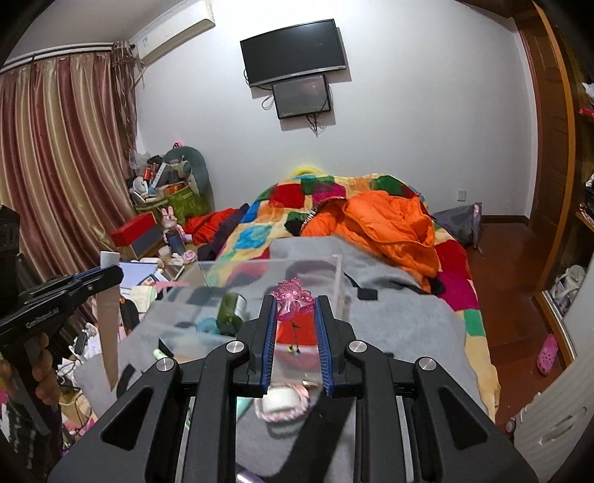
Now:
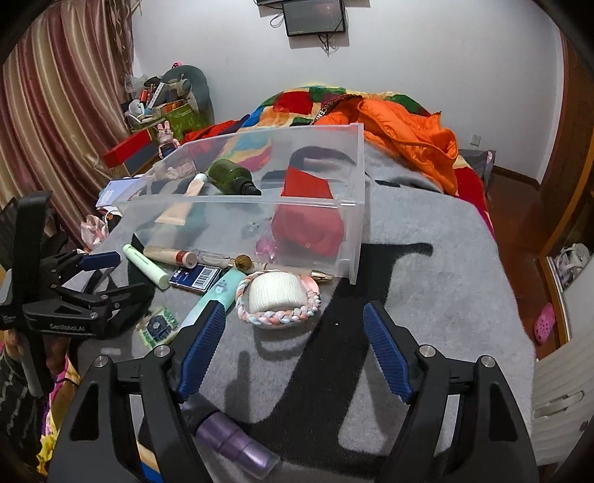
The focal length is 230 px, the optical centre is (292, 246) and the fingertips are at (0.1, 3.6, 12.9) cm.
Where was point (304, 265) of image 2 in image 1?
[298, 376]
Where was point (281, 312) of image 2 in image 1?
[283, 413]
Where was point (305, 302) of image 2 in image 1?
[298, 405]
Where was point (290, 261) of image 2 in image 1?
[288, 373]
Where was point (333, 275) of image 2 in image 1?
[319, 382]
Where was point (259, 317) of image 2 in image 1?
[270, 417]
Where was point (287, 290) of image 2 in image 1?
[286, 400]
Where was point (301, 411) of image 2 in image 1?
[299, 468]
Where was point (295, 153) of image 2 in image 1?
[289, 268]
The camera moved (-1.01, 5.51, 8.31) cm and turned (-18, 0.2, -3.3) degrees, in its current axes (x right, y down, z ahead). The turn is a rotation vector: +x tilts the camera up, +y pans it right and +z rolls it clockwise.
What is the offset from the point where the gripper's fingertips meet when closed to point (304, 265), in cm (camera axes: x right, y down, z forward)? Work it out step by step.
Same point in image 1: (298, 376)
Lens distortion: too large to triangulate
Estimated depth ≈ 18.0 cm
Right of the camera = (x - centre x) · depth / focal length = (304 - 292) · 18.0 / 230 = 0.9 cm
Down from the camera = (y - centre y) · depth / focal length = (265 - 246) · 18.0 / 230 = 1.5 cm
From the fingertips = (right, down, depth) - fingertips = (0.9, 1.5, 18.0) - (0.1, 3.6, 12.9) = (0.8, -2.1, 5.1) cm
Is that point where the fingertips would close? no
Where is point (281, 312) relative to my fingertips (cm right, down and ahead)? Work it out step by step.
Same point in image 1: (283, 413)
Lens distortion: too large to triangulate
Estimated depth ≈ 12.2 cm
Right of the camera = (x - centre x) · depth / focal length = (281 - 292) · 12.2 / 230 = -0.6 cm
Down from the camera = (y - centre y) · depth / focal length = (312 - 246) · 12.2 / 230 = 3.5 cm
From the fingertips = (right, down, depth) - fingertips = (-0.6, 3.5, 12.2) - (0.1, 3.6, 12.9) = (-0.7, -0.1, -0.7) cm
Is that point where the fingertips would close? yes
